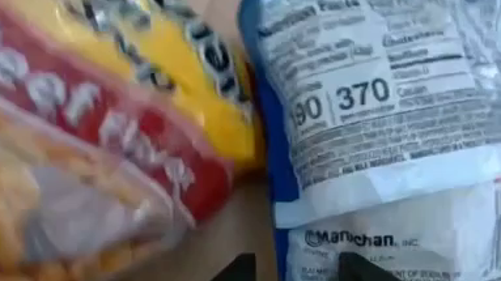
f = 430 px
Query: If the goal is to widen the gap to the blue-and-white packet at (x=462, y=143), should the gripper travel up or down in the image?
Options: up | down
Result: down
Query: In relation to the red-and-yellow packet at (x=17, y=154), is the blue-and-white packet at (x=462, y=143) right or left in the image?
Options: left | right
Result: right
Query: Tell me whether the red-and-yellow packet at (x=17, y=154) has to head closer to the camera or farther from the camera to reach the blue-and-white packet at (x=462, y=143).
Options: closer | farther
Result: farther
